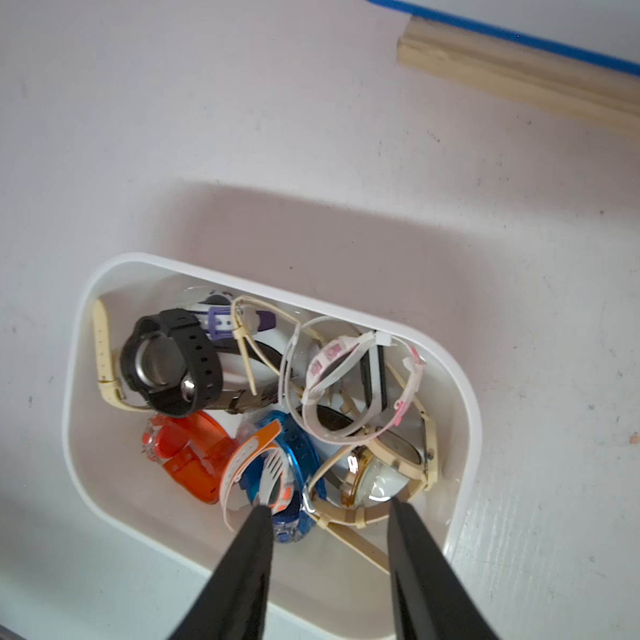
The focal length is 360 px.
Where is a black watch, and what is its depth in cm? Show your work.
Location: (168, 354)
Edge pixels: (142, 317), (196, 411)
Size in pixels = √((196 − 142)² + (411 − 317)²) = 108 px
Actual size ≈ 6.7 cm
Depth = focal length × actual size / size in pixels = 360 × 6.7 / 108 = 22.3 cm
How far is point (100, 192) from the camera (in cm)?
29.0
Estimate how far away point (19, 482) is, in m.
0.34
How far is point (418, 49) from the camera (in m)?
0.21
